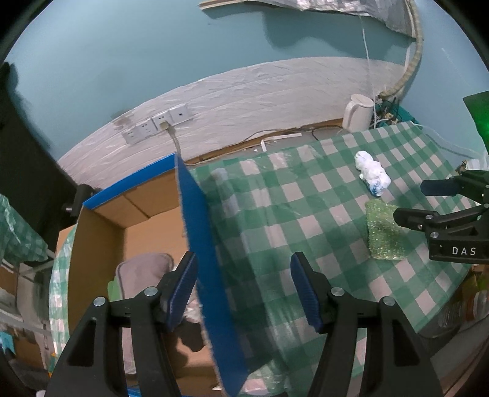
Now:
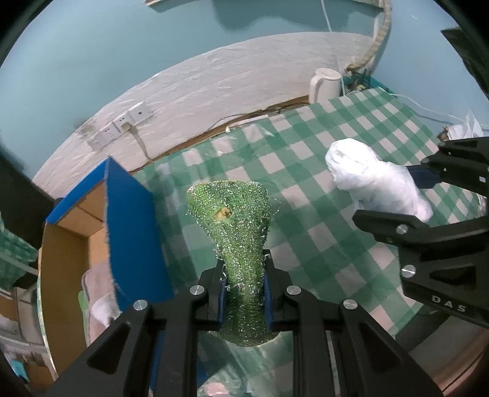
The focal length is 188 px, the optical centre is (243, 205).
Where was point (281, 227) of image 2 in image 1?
[328, 240]
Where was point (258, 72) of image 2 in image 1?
[298, 91]
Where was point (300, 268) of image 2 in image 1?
[342, 275]
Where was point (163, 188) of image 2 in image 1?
[220, 192]
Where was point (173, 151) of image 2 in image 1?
[207, 156]
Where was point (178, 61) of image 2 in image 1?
[225, 69]
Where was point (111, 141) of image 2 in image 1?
[147, 137]
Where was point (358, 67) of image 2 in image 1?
[389, 96]
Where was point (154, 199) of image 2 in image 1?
[208, 201]
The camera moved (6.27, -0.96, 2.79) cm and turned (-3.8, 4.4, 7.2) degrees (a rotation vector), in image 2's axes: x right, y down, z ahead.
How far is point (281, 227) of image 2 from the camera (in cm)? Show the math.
In image 1: (328, 240)
Lens distortion: too large to triangulate
Depth ~ 24.3 cm
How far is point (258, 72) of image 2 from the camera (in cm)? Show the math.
In image 1: (298, 91)
Lens distortion: too large to triangulate
Depth ~ 68.1 cm
